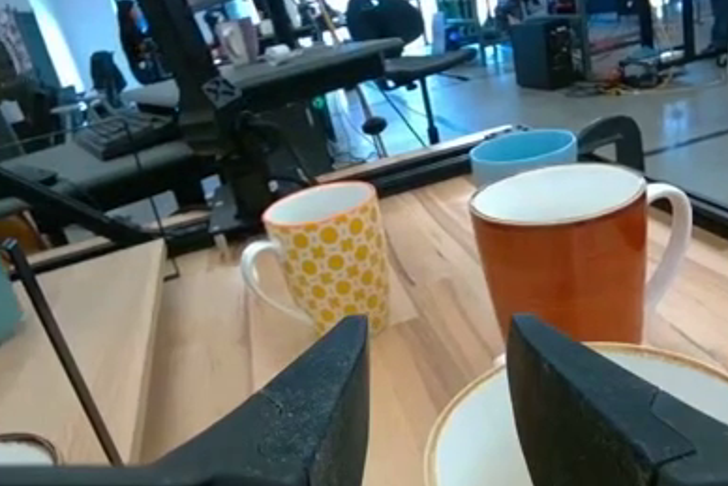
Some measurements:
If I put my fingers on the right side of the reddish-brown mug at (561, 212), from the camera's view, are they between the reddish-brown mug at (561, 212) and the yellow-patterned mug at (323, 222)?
no
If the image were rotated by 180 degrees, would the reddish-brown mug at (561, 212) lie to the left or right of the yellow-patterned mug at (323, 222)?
left
